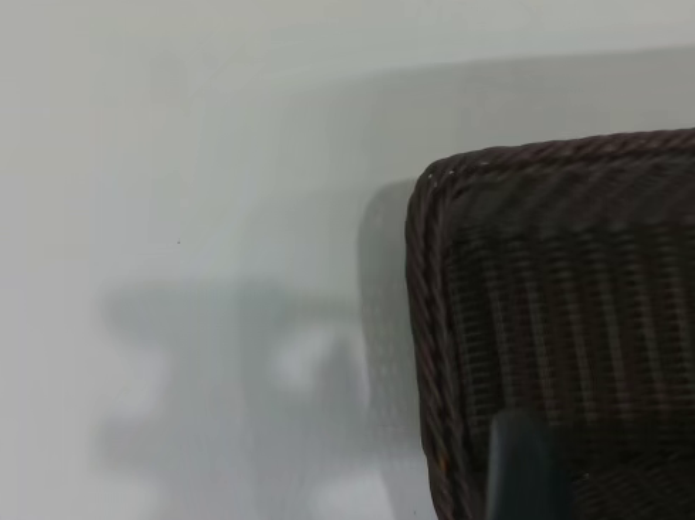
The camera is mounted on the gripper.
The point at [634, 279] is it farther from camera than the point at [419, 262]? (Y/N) Y.
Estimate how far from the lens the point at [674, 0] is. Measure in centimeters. Close to 52.7 cm.
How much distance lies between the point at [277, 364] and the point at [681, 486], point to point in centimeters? About 22.0 cm apart.
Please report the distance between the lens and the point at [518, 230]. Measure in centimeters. That's 47.9 cm.
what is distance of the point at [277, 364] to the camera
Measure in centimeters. It's 47.3 cm away.
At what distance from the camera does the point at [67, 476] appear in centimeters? Estimated at 45.4 cm.
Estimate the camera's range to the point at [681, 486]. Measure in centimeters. Somewhere near 44.4 cm.
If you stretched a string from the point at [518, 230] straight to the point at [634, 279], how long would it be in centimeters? approx 7.4 cm
